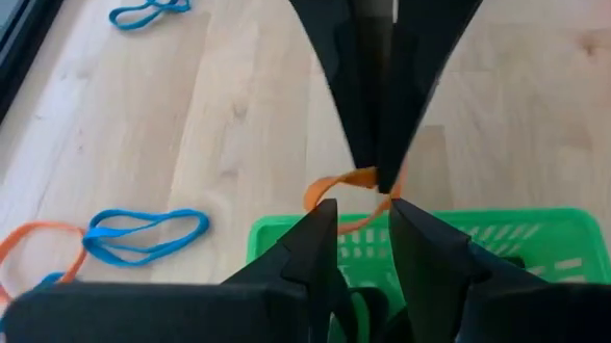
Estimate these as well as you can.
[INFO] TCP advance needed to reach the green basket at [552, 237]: 1.5 inches
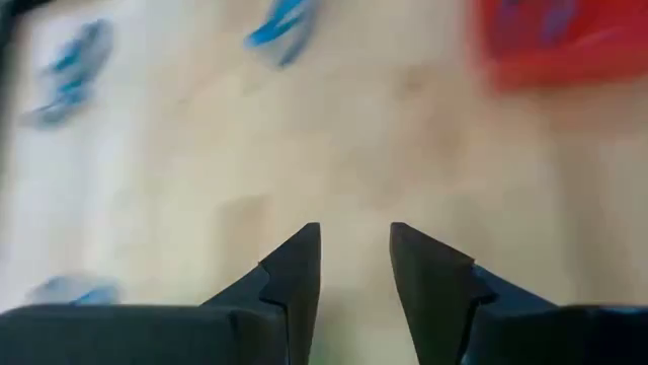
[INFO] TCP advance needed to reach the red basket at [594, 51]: 3.3 inches
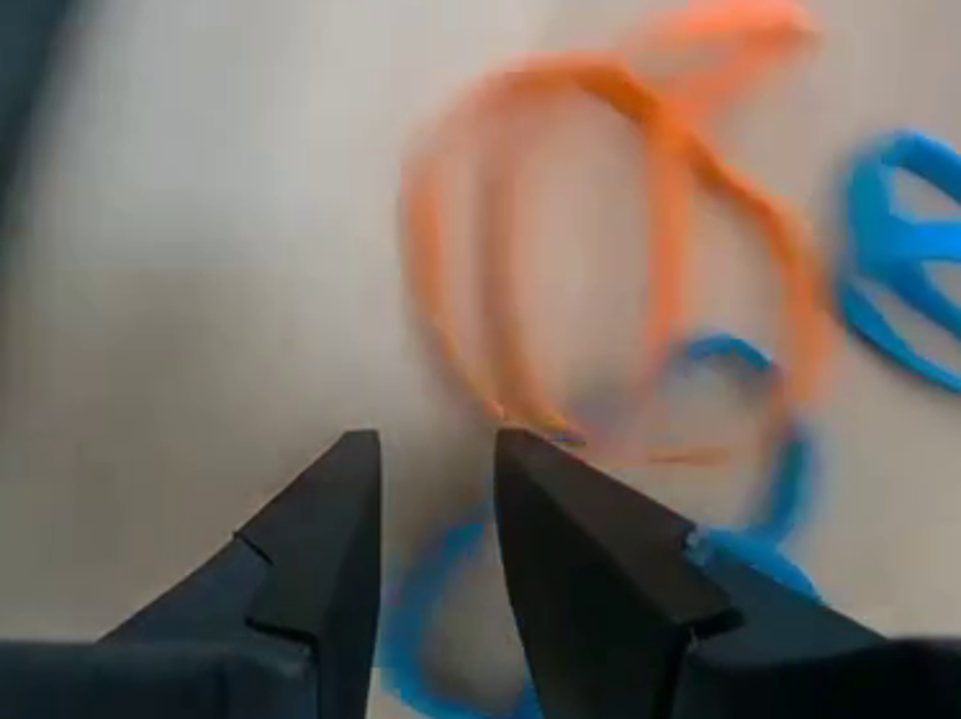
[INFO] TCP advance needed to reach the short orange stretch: 1.4 inches
